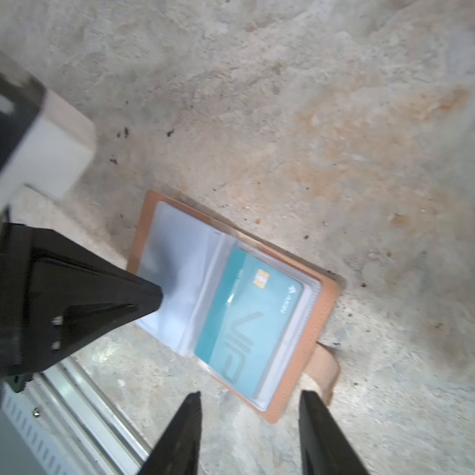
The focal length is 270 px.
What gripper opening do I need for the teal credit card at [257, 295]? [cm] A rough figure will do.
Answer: ~6 centimetres.
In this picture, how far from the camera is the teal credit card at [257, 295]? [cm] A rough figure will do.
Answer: ~18 centimetres.
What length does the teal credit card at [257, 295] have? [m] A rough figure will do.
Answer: ~0.08 metres.
